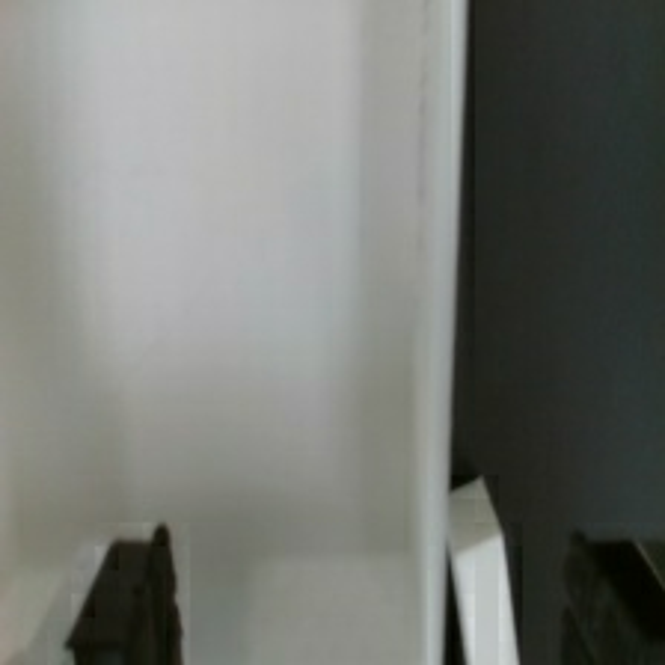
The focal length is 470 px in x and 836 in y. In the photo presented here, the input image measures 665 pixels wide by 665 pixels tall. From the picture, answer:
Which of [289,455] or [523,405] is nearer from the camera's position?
[289,455]

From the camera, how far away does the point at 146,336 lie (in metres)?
0.120

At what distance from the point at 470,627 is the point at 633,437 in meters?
0.098

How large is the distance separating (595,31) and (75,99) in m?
0.199

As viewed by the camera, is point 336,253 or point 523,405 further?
point 523,405

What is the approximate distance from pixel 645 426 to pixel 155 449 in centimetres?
22.3

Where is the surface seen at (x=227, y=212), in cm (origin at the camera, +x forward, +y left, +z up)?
(11.6, 2.7, 1.6)

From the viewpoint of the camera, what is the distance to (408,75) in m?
0.111

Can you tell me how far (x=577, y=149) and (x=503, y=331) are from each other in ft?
0.180

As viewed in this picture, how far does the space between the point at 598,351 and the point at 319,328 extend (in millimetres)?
164

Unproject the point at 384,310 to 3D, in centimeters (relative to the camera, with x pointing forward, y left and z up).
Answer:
(11.9, -1.2, 0.2)

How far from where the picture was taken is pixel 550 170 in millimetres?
210

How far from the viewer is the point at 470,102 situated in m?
0.205

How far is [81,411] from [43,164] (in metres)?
0.036

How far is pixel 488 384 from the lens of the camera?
0.225 m

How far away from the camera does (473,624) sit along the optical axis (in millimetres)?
210

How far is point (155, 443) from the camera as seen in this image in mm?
124

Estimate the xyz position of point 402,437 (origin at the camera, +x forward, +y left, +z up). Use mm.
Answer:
(124, -17, -16)

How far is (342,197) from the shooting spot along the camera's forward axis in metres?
0.115

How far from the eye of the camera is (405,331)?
0.120 meters

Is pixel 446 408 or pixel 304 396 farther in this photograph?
pixel 446 408
